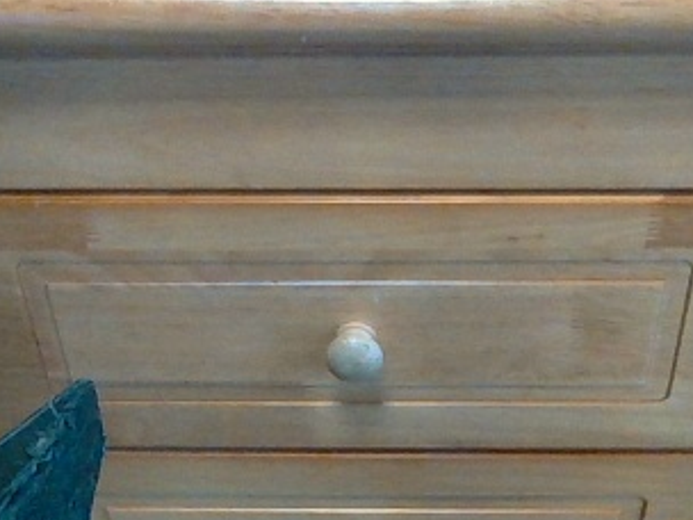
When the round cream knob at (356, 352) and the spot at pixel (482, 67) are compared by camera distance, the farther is the round cream knob at (356, 352).
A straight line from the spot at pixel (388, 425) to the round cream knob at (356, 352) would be 60 millimetres long.
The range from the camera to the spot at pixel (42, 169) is 372 millimetres.
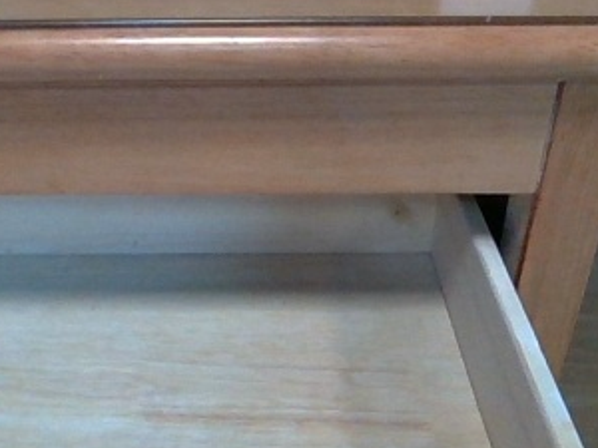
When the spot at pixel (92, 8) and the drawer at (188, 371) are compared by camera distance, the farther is the drawer at (188, 371).
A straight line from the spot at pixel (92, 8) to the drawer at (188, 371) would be 202 millimetres long.
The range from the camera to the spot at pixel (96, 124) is 354 millimetres.
